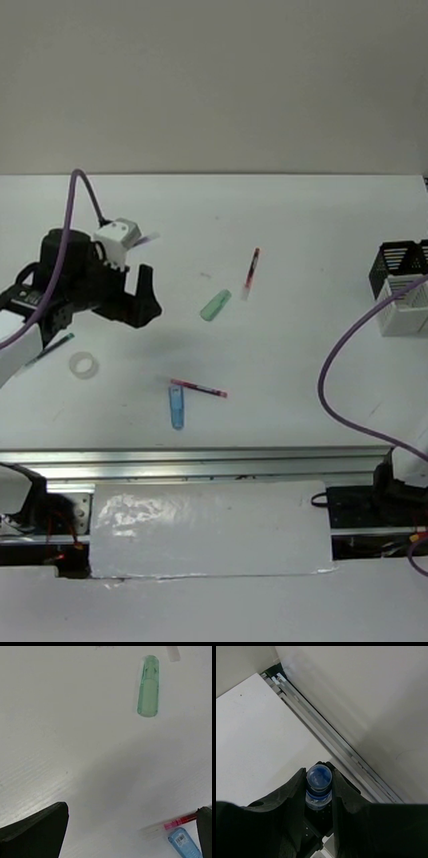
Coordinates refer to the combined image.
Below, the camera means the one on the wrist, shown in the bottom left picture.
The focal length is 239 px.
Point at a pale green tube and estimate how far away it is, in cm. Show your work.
Location: (148, 685)
Edges: (147, 717), (150, 655)
Apparent span = √((150 − 147)² + (717 − 655)²) = 62 px
Physical span ≈ 8.5 cm
Distance from the camera = focal length × physical span ÷ apparent span = 239 × 8.5 ÷ 62 = 32.8 cm
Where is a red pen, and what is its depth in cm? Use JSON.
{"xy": [183, 820], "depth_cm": 33.1}
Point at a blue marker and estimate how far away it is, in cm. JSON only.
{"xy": [188, 852], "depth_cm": 32.4}
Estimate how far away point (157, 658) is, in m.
0.336
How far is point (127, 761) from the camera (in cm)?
32.1
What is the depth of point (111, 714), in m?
0.318
